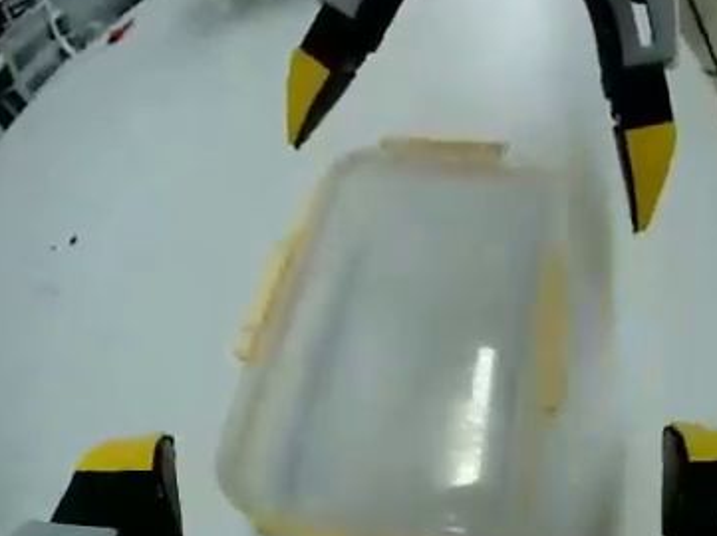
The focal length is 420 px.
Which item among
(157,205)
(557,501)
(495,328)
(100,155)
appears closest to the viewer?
(557,501)

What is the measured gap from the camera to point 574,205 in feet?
0.80

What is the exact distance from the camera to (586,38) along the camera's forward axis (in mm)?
350

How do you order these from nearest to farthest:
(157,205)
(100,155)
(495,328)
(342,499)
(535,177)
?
(342,499) < (495,328) < (535,177) < (157,205) < (100,155)

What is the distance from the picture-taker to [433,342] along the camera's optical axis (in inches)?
8.61

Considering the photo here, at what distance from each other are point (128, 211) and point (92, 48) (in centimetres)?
73.7

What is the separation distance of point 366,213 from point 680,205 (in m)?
0.22

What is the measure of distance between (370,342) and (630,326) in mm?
144

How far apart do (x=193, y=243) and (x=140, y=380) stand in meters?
0.11

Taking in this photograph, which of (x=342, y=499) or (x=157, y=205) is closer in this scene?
(x=342, y=499)

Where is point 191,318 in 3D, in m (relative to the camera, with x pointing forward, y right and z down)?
(0.262, -0.111, 0.034)

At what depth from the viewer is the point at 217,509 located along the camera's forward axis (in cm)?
19.2

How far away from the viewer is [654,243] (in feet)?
0.70

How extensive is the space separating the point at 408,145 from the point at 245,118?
171 millimetres

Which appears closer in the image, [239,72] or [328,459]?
[328,459]

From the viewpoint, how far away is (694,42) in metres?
1.50

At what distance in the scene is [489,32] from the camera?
0.38m

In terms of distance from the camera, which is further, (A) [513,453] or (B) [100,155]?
(B) [100,155]

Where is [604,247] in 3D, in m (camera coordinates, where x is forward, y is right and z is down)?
(0.223, 0.147, -0.011)

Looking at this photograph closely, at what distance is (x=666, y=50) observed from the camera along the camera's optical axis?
0.338 ft

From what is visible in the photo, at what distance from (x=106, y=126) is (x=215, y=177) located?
269 mm

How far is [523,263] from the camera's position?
0.758ft

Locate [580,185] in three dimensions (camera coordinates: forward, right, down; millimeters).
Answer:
(251, 148, -55)
